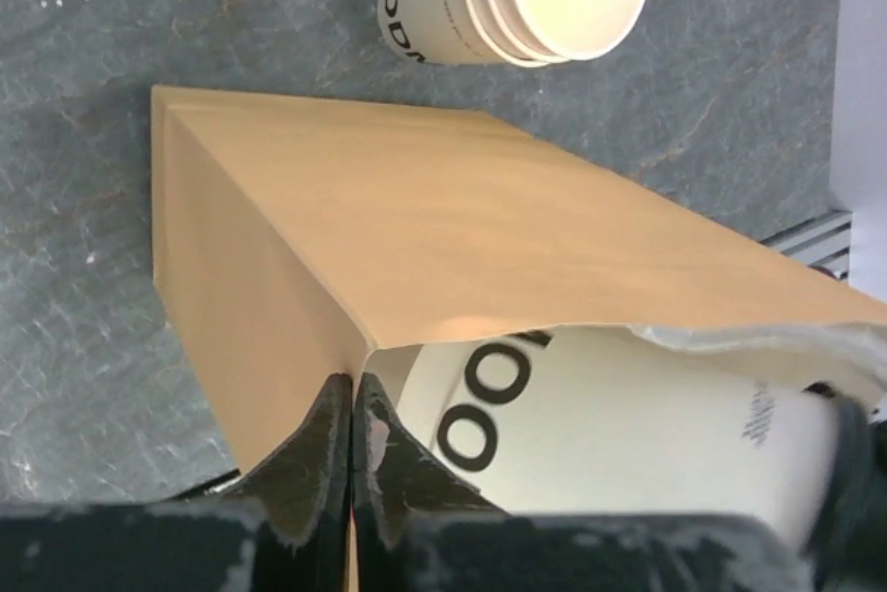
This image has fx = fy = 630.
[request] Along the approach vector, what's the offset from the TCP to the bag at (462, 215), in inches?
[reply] about 3.2in
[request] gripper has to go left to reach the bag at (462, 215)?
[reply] no
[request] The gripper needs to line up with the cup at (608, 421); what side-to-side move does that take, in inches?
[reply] 2.7in to the right
